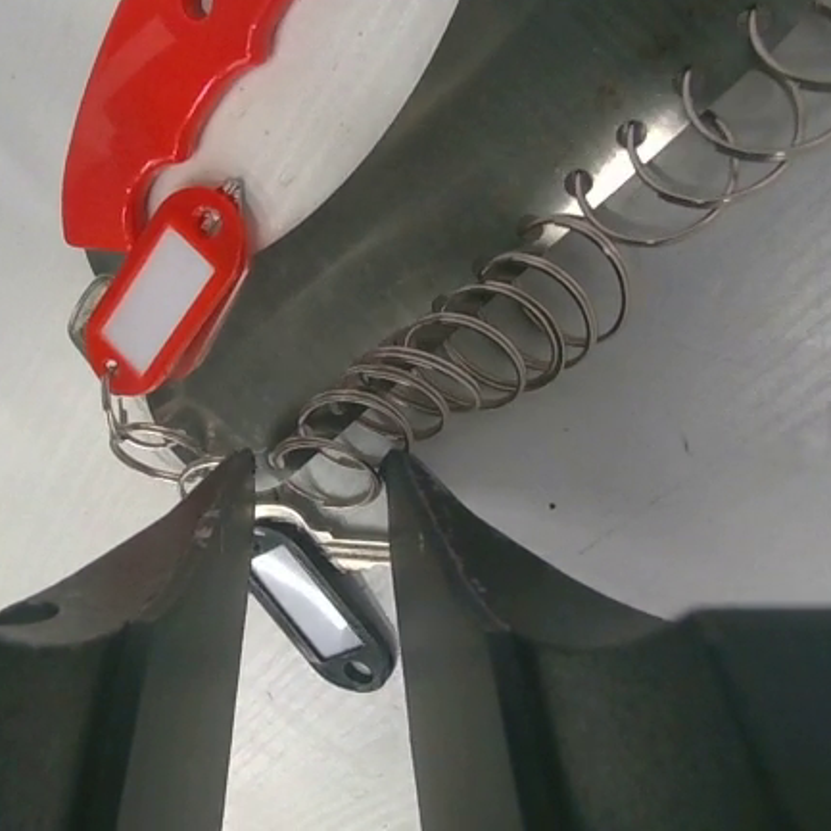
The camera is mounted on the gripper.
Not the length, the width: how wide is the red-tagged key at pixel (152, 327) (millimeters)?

23 millimeters

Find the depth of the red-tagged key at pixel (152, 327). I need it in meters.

0.156 meters

